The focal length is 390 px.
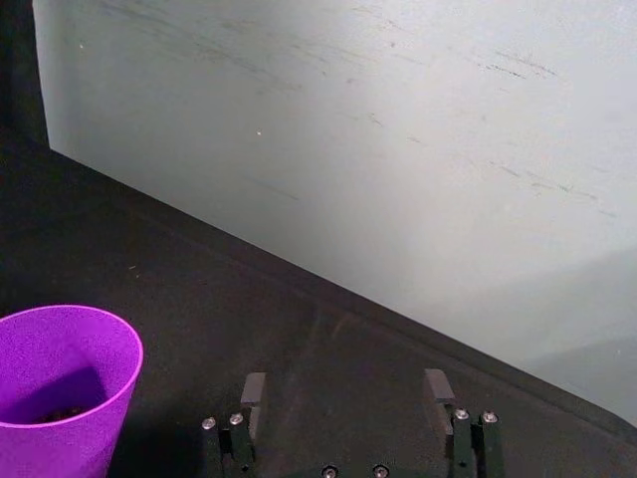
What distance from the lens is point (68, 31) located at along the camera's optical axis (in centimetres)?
76.4

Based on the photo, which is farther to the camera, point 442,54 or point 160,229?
point 442,54

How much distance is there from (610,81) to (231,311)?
57.5cm

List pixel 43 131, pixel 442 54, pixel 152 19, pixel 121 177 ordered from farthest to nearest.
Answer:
pixel 121 177 > pixel 43 131 > pixel 152 19 > pixel 442 54

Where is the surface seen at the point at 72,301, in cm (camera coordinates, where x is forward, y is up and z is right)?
(31.3, -5.0, -19.8)

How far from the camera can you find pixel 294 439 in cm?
26.8

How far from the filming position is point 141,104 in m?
0.77

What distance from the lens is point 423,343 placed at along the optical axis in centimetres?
38.8

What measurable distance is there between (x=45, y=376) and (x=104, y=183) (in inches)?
12.33

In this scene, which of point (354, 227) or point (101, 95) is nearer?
point (354, 227)

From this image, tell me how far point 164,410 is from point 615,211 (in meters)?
0.65

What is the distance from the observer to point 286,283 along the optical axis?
406 mm

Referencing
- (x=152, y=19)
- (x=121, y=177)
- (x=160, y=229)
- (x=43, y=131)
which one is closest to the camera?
(x=160, y=229)

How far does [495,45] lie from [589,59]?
12.3 cm

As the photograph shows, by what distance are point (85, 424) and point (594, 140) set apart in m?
0.67

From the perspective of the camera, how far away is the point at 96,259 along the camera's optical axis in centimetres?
35.0

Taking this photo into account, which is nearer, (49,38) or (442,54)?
(442,54)

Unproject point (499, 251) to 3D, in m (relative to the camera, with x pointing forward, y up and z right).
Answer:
(0.658, -0.020, 0.305)

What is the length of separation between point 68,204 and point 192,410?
26.4 centimetres

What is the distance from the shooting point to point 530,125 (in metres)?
0.57

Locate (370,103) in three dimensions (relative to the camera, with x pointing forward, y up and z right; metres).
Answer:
(0.635, 0.222, 0.086)

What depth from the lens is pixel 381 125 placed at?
2.107ft

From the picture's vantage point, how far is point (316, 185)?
717mm
